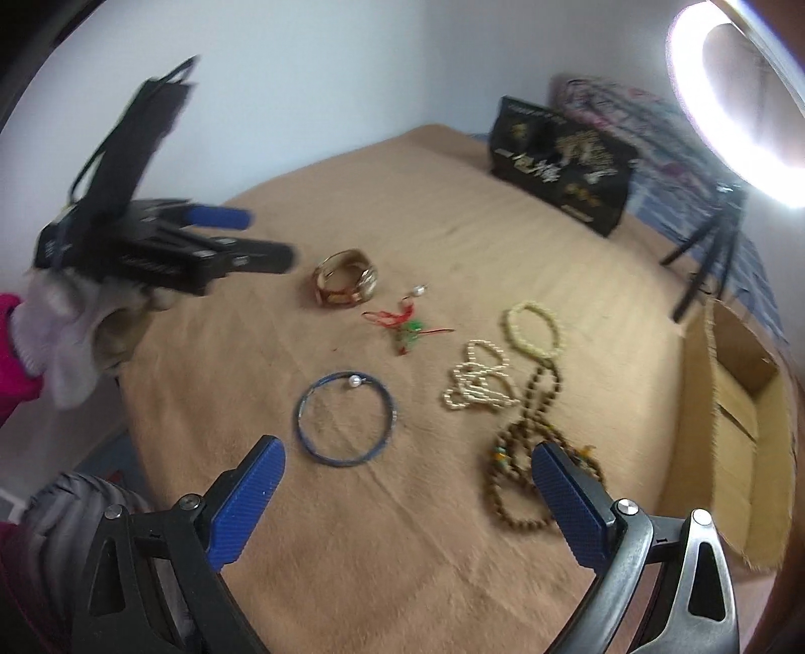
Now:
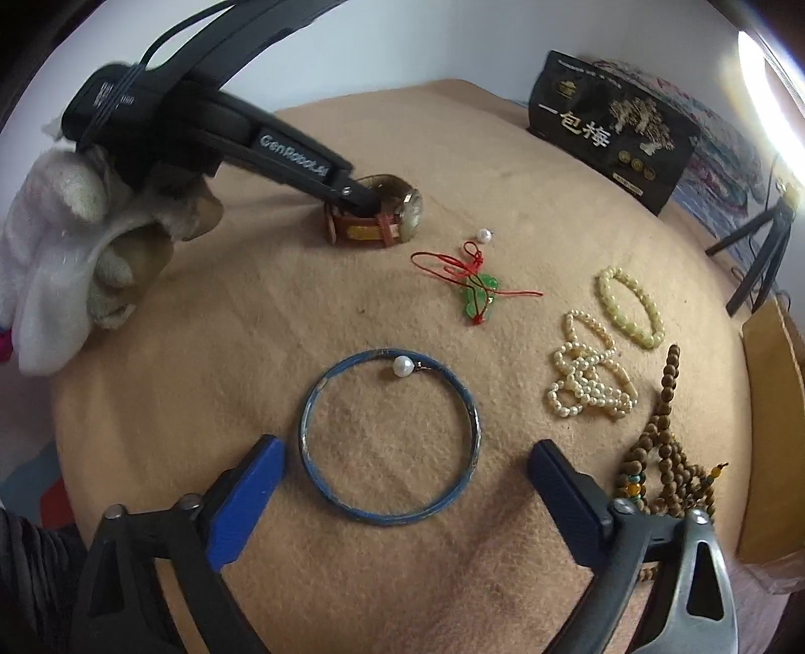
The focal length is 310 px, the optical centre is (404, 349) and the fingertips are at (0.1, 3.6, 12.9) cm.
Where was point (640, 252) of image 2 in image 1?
[566, 280]
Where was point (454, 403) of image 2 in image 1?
[382, 401]
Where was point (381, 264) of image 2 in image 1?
[348, 319]
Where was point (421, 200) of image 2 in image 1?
[376, 271]
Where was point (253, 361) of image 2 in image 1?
[271, 380]
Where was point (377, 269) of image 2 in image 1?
[345, 322]
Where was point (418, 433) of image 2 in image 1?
[361, 417]
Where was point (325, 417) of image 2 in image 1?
[311, 409]
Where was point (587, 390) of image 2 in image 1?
[472, 393]
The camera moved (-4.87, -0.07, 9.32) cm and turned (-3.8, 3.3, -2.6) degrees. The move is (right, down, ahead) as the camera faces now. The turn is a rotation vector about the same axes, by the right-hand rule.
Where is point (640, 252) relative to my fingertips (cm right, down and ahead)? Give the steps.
In image 1: (566, 280)
Lens distortion: too large to triangulate
Estimated depth ~ 20.4 cm
Right of the camera ~ 20.8 cm
Down from the camera ~ -8.6 cm
From the fingertips = (right, down, depth) - fingertips = (20.8, -8.6, 20.4) - (0.1, 3.6, 12.9) = (20.7, -12.2, 7.5) cm
Between the fingers? no
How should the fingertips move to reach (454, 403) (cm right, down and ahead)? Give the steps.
In image 1: (382, 401)
Lens distortion: small
With the camera's turn undone = (382, 401) rotated by (3.8, -3.3, 2.6) degrees = (362, 379)
Parallax in x = 362 - 454 = -92 px
Pixels from centre = 362 - 404 = -42 px
Depth = (focal length * move right - pixels from centre * move ahead) / parallax = (310 * (-4.87) - (-42) * 9.32) / (-92) = (-1509.7 - (-391.44)) / (-92) = -1118.26 / (-92) = 12.2 cm
Right of the camera = (x - centre x) * depth / focal length = (454 - 404) * 12.2 / 310 = 2.0 cm
Down from the camera = (y - centre y) * depth / focal length = (403 - 349) * 12.2 / 310 = 2.1 cm
From the fingertips = (right, down, depth) - fingertips = (2.0, 2.1, 12.2) - (0.1, 3.6, 12.9) = (1.9, -1.5, -0.7) cm
Between the fingers? maybe
